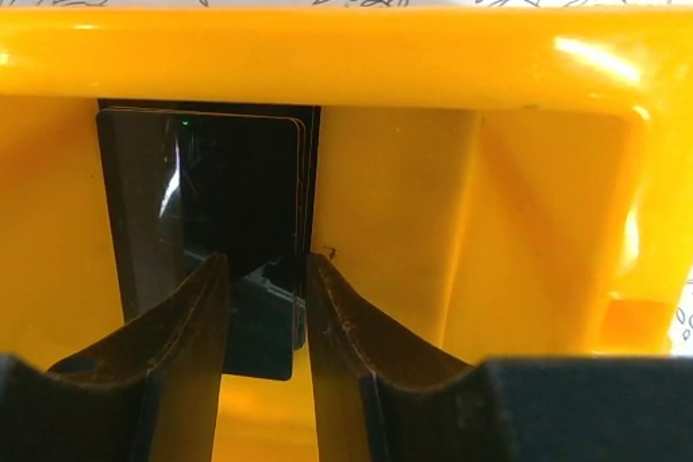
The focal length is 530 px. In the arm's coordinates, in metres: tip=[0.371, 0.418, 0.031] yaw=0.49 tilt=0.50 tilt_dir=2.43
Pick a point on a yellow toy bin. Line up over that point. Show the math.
Yellow toy bin: pixel (508, 197)
Going straight down, the gripper lands at: (267, 261)
Gap right in the image ≈ 0.055 m
Gap up in the image ≈ 0.034 m
Image right, in the arm's axes = (cos(yaw), sin(yaw)) = (cos(0.49), sin(0.49)) = (0.882, 0.471)
Image up, in the arm's axes = (-sin(yaw), cos(yaw)) = (-0.471, 0.882)
Move = gap right * image right + gap up * image up = 0.055 * (0.882, 0.471) + 0.034 * (-0.471, 0.882) = (0.032, 0.056) m
Target = tip + move = (0.371, 0.418) + (0.032, 0.056) = (0.403, 0.474) m
Length of the move = sqrt(0.032^2 + 0.056^2) = 0.064 m
Already lined up (within 0.02 m)? 0.064 >= 0.02, so no
